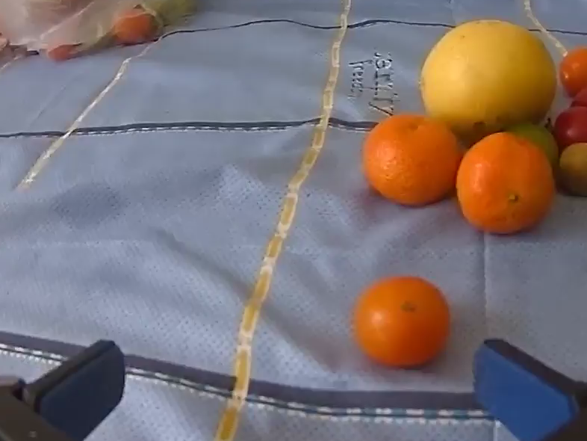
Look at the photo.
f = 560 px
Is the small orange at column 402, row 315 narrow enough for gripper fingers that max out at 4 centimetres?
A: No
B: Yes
B
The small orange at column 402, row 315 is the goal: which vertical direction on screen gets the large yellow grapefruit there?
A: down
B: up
A
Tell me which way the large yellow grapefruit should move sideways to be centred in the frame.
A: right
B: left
B
